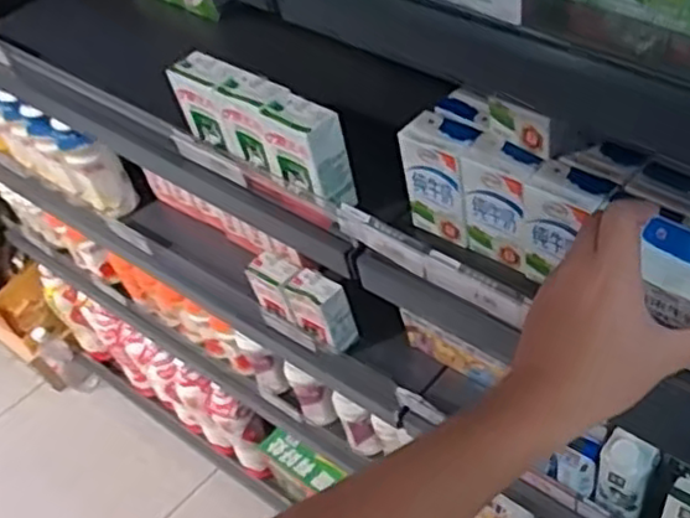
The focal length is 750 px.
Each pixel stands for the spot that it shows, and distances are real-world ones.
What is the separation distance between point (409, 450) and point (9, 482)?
1.86m

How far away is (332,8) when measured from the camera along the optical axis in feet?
3.02

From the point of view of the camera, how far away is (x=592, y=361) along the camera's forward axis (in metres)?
0.38

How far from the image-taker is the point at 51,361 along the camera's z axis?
6.344 feet

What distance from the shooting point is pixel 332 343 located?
3.156 feet

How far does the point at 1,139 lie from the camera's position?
1.36 metres

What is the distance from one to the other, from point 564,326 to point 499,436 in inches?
2.68

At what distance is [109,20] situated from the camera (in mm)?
1242

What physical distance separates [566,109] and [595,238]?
1.730ft

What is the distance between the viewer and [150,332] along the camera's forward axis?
4.925 ft

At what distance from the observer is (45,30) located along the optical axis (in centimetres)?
120.7

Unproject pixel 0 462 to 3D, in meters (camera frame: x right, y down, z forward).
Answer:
(-0.811, 0.506, 1.999)

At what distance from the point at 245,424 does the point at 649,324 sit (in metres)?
1.18

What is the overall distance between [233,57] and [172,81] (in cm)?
33.9

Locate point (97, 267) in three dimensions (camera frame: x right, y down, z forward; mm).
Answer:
(-446, 24, 1547)

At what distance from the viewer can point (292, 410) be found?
4.241ft

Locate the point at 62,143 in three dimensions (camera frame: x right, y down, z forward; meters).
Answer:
(-0.385, -0.156, 1.203)

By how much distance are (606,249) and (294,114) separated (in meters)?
0.38
